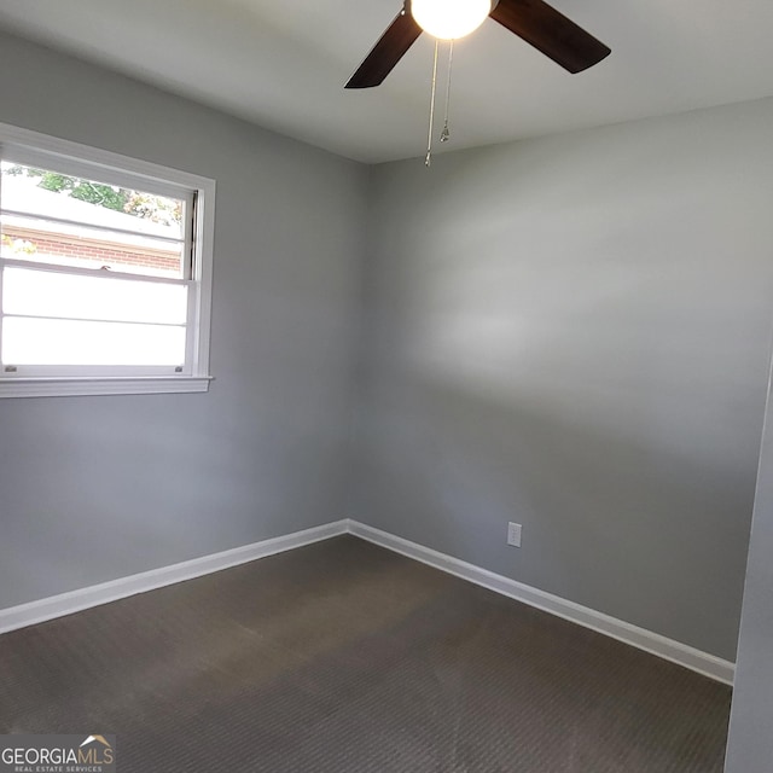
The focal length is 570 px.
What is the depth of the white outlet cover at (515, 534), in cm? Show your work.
Edges: (515, 522), (513, 547)
Actual span ≈ 13.8 cm
Apparent span = sqrt((515 - 513)^2 + (547 - 522)^2) = 25 px
Depth = focal length * actual span / apparent span = 570 * 13.8 / 25 = 314.6 cm
